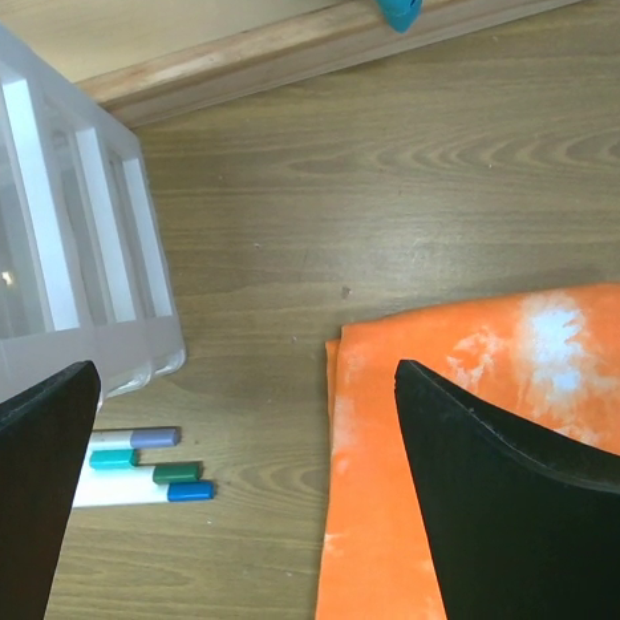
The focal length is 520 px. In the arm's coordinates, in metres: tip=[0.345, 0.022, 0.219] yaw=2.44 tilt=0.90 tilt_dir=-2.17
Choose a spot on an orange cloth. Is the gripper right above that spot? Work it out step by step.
Orange cloth: at (551, 355)
Going straight down, the gripper lands at: (297, 339)
Gap right in the image ≈ 0.148 m
Gap up in the image ≈ -0.009 m
Image right, in the arm's axes = (cos(yaw), sin(yaw)) = (cos(2.44), sin(2.44)) = (-0.764, 0.645)
Image up, in the arm's axes = (-sin(yaw), cos(yaw)) = (-0.645, -0.764)
Move = gap right × image right + gap up × image up = 0.148 × (-0.764, 0.645) + (-0.009) × (-0.645, -0.764) = (-0.107, 0.102) m
Goal = tip + move = (0.345, 0.022) + (-0.107, 0.102) = (0.238, 0.124) m
Length of the move = √((-0.107)² + 0.102²) = 0.148 m
Lined up (within 0.02 m)? 0.148 ≥ 0.02, so no
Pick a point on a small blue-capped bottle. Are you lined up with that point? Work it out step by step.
Small blue-capped bottle: at (404, 5)
Going straight down, the gripper lands at: (297, 339)
Gap right in the image ≈ 0.064 m
Gap up in the image ≈ 0.173 m
Image right, in the arm's axes = (cos(yaw), sin(yaw)) = (cos(2.44), sin(2.44)) = (-0.764, 0.645)
Image up, in the arm's axes = (-sin(yaw), cos(yaw)) = (-0.645, -0.764)
Move = gap right × image right + gap up × image up = 0.064 × (-0.764, 0.645) + 0.173 × (-0.645, -0.764) = (-0.160, -0.091) m
Goal = tip + move = (0.345, 0.022) + (-0.160, -0.091) = (0.185, -0.069) m
Length of the move = √((-0.160)² + (-0.091)²) = 0.184 m
Lined up (within 0.02 m)? 0.184 ≥ 0.02, so no
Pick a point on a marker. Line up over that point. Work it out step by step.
Marker: at (145, 437)
Going straight down, the gripper lands at: (297, 339)
Gap right in the image ≈ -0.104 m
Gap up in the image ≈ -0.066 m
Image right, in the arm's axes = (cos(yaw), sin(yaw)) = (cos(2.44), sin(2.44)) = (-0.764, 0.645)
Image up, in the arm's axes = (-sin(yaw), cos(yaw)) = (-0.645, -0.764)
Move = gap right × image right + gap up × image up = -0.104 × (-0.764, 0.645) + (-0.066) × (-0.645, -0.764) = (0.122, -0.017) m
Goal = tip + move = (0.345, 0.022) + (0.122, -0.017) = (0.467, 0.005) m
Length of the move = √(0.122² + (-0.017)²) = 0.123 m
Already lined up (within 0.02 m)? 0.123 ≥ 0.02, so no
